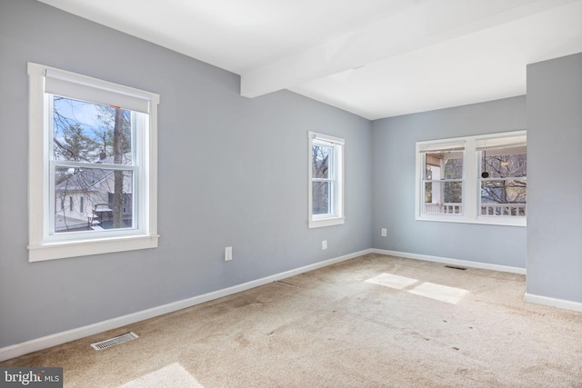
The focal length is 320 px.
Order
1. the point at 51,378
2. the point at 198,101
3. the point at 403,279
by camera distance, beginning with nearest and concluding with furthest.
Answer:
the point at 51,378 < the point at 198,101 < the point at 403,279

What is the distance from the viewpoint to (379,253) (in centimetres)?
577

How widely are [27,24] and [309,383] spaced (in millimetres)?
2991

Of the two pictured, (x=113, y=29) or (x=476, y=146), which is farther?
(x=476, y=146)

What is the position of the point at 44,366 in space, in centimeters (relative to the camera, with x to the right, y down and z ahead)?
(-157, 110, 206)

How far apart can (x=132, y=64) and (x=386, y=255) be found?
4.70 meters

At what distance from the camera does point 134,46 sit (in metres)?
2.76

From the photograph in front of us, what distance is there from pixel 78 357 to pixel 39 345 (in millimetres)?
340

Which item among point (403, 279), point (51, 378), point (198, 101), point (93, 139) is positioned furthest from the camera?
point (403, 279)

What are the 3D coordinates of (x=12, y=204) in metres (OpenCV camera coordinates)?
(-1.86, 0.07, 2.17)

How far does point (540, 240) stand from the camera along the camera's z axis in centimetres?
328

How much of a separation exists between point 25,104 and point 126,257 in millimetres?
1331

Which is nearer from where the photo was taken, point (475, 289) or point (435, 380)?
point (435, 380)

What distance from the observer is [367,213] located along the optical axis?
5.82m

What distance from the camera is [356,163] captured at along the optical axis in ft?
18.1

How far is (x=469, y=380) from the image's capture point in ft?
6.40

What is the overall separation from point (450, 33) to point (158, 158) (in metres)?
2.52

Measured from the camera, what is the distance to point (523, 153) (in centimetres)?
454

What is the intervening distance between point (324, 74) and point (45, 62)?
2.18 m

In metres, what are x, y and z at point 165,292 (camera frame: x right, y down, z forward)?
(-1.16, 0.90, 2.99)

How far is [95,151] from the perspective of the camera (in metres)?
2.62

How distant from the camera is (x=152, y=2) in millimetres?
2281

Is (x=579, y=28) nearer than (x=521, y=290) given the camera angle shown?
Yes
